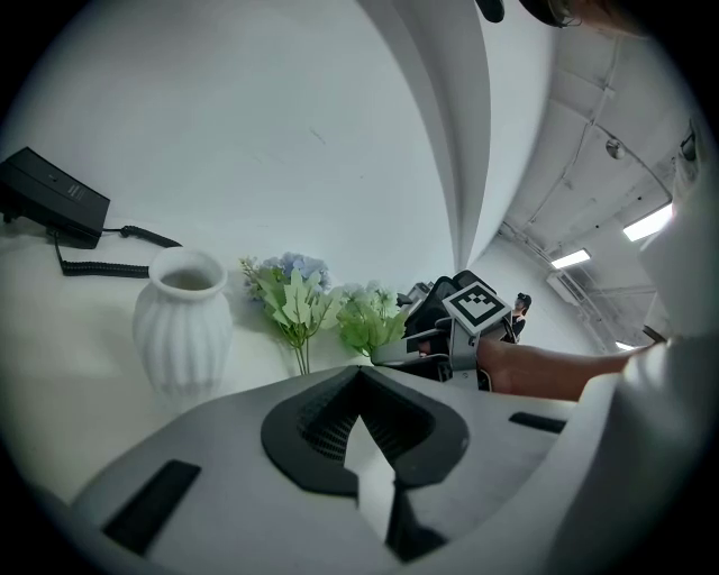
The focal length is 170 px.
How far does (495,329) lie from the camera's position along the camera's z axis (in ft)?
0.565

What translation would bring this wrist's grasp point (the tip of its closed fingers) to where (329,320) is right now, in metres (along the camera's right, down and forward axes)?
(-0.050, -0.001, 0.131)

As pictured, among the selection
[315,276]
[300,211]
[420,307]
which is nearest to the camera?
[315,276]

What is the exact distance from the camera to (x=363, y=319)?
27.5cm

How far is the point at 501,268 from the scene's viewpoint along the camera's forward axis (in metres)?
3.479

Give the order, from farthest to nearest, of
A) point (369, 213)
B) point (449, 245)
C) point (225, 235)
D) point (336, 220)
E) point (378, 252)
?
point (449, 245), point (378, 252), point (369, 213), point (336, 220), point (225, 235)

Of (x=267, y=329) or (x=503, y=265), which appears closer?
(x=267, y=329)

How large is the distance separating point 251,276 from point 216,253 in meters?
0.125

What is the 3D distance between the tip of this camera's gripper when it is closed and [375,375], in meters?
0.017

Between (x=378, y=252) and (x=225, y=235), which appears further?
(x=378, y=252)

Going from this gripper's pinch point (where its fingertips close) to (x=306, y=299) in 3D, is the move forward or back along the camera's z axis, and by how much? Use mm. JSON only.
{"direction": "forward", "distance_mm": 111}

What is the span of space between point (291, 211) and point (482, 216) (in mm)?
1321

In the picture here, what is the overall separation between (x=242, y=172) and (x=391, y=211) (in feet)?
1.729

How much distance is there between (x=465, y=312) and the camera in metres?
0.181

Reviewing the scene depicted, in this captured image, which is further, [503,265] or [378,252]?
[503,265]

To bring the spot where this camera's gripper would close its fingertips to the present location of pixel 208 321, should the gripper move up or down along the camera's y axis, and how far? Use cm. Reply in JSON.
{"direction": "up", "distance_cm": 3.6}

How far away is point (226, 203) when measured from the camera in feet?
0.863

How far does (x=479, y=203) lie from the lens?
2.837 feet

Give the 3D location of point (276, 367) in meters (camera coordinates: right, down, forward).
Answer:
(-0.096, 0.098, 0.176)

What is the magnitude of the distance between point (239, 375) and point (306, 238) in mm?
391

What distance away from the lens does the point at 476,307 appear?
7.10 inches

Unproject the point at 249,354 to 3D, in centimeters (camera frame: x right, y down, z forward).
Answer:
(-12.4, 8.0, 16.7)

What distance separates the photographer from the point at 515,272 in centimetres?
331.9

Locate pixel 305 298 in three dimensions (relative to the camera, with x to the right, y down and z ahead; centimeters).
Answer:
(-7.0, 1.8, 21.7)

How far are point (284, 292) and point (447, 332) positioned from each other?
0.673 feet

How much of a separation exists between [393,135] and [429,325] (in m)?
1.185

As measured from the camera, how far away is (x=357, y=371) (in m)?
0.099
